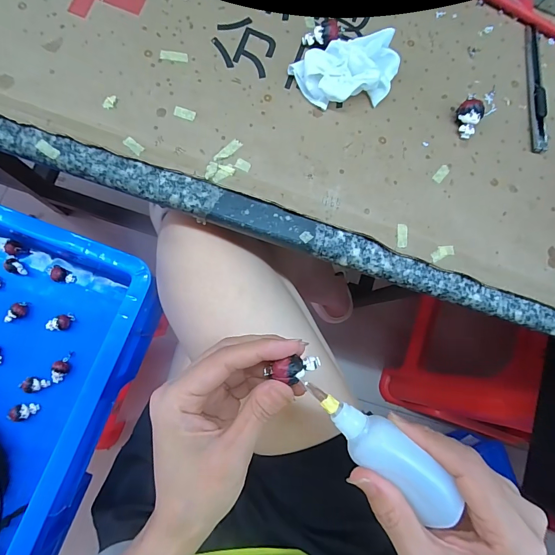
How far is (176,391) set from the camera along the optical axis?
0.640 feet

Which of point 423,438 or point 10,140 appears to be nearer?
point 423,438

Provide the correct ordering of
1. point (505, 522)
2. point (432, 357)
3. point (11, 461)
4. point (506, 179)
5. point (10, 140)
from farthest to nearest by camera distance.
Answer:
point (432, 357) > point (11, 461) > point (506, 179) > point (10, 140) > point (505, 522)

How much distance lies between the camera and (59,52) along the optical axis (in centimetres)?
26.8

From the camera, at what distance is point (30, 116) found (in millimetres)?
258

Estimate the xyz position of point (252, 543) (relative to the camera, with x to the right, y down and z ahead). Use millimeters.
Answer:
(-21, 226, 298)

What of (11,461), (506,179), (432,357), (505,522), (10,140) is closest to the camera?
(505,522)

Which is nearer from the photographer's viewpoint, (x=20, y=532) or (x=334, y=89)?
(x=334, y=89)

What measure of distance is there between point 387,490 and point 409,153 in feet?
0.80

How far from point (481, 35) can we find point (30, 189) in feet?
2.92

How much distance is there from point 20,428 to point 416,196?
528 mm

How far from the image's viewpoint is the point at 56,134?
0.26 metres

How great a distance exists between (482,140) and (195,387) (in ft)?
0.99

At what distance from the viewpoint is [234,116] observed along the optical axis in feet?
0.90

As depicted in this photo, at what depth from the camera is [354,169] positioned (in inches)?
11.00

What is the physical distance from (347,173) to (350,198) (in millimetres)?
21

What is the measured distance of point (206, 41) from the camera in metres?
0.28

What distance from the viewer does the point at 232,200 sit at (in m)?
0.27

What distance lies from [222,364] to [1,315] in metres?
0.43

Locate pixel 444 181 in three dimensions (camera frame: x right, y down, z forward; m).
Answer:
(0.137, -0.079, 0.288)

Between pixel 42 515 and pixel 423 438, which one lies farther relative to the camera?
pixel 42 515

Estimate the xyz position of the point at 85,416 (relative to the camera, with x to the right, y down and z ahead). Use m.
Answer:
(-0.179, 0.129, 0.327)

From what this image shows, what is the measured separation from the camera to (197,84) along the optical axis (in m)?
0.28
